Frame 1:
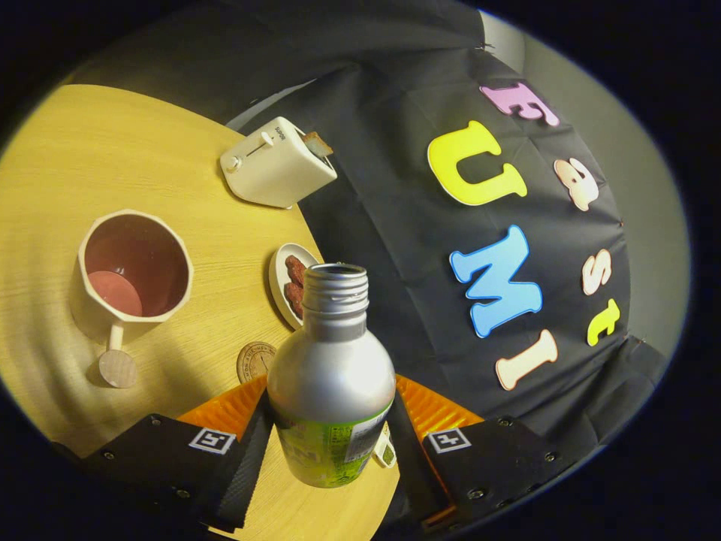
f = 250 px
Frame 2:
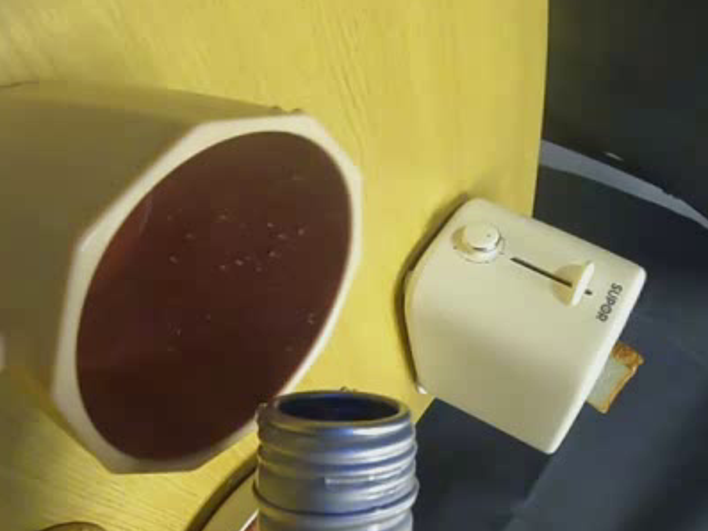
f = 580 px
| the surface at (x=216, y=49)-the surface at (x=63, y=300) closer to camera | The surface at (x=63, y=300). |
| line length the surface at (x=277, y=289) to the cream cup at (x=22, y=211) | 6.6 centimetres. |
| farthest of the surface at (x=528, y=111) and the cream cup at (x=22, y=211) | The surface at (x=528, y=111). |
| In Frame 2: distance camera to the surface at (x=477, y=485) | 65.6 centimetres. |
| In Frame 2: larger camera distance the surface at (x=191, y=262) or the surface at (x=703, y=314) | The surface at (x=703, y=314). |
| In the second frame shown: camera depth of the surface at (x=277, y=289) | 13.5 centimetres. |
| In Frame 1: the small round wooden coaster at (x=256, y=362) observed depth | 23.8 centimetres. |
